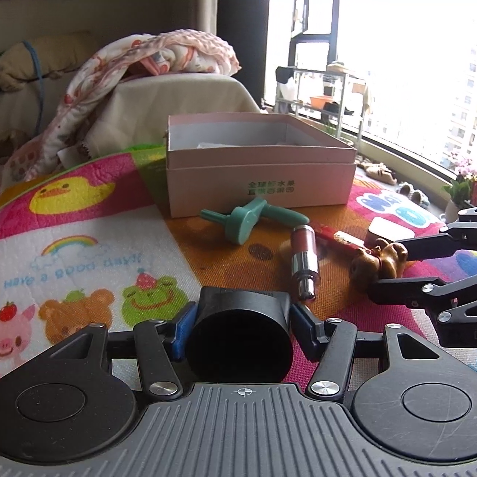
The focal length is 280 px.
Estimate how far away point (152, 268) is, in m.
0.201
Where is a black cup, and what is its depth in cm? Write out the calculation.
Pixel: (240, 341)
Edges: (190, 333), (290, 340)
Size in the image = √((290 − 190)² + (340 − 333)²) = 100 px
Actual size ≈ 4.0 cm
Distance = focal length × actual size ÷ size in the image = 280 × 4.0 ÷ 100 = 11.2 cm
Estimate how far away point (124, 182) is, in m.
0.329
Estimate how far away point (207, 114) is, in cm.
37.5
